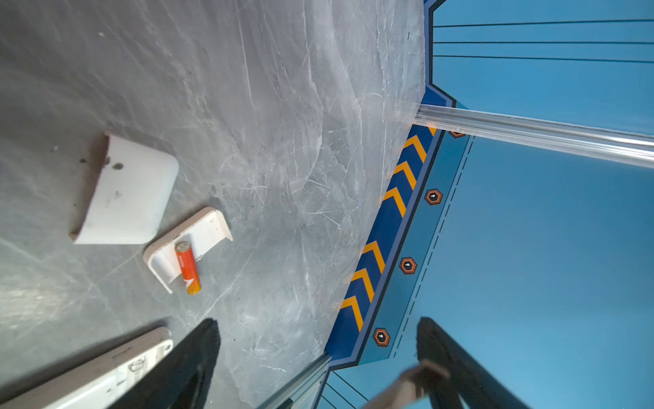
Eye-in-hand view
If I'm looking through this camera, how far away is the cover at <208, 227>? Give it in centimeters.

Somewhere near 18.0cm.

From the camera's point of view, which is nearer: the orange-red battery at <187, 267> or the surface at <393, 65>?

The closer one is the orange-red battery at <187, 267>.

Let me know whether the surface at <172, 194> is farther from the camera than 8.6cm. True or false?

true

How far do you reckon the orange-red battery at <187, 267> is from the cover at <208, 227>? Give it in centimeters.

Around 3.0cm.

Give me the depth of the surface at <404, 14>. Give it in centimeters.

Roughly 36.5cm from the viewpoint.

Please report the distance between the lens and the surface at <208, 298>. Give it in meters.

Looks like 0.208m.

